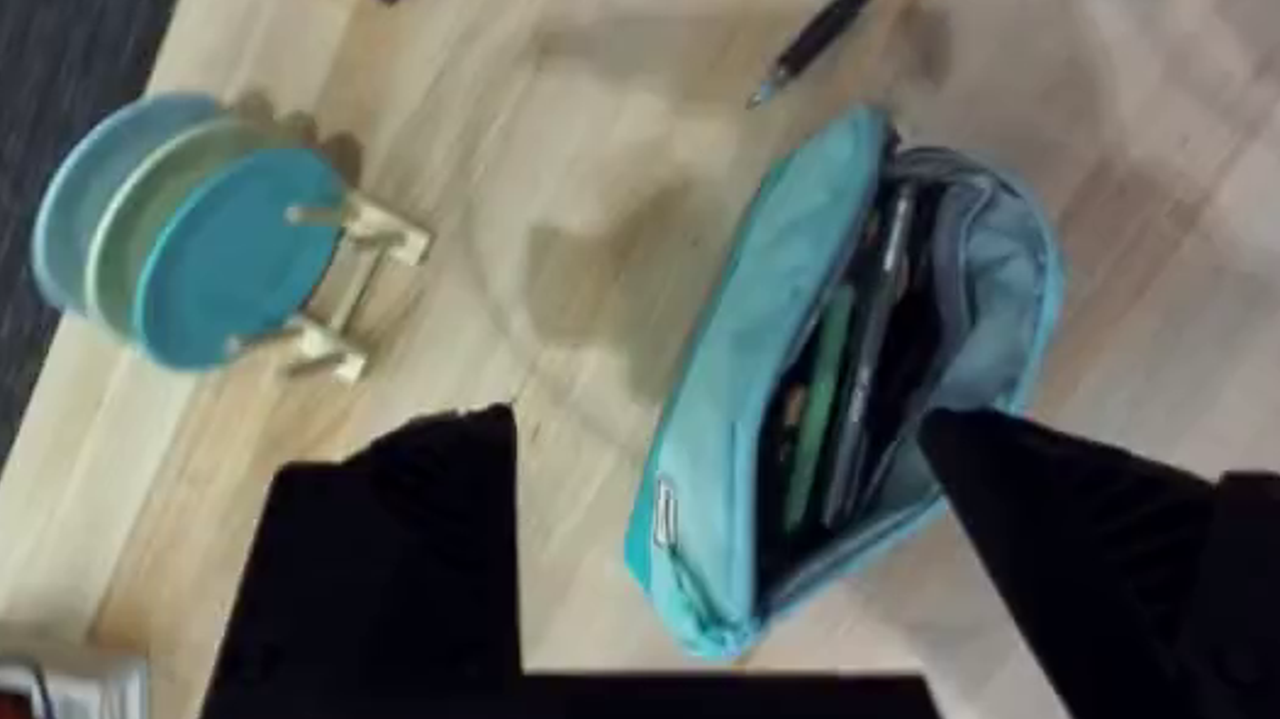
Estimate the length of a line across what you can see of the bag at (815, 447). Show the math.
Actual size ≈ 20.8 cm
Opposite edges: (712, 655), (962, 156)
Apparent size = √((962 - 712)² + (655 - 156)²) = 558 px
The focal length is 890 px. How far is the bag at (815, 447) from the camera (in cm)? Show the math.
Distance from the camera = focal length · actual size / apparent size = 890 · 20.8 / 558 = 33.2 cm
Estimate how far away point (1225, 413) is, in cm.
36.5
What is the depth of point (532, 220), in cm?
41.7
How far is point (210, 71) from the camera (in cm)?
44.1
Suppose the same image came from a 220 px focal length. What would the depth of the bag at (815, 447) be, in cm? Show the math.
Distance from the camera = focal length · actual size / apparent size = 220 · 20.8 / 558 = 8.2 cm
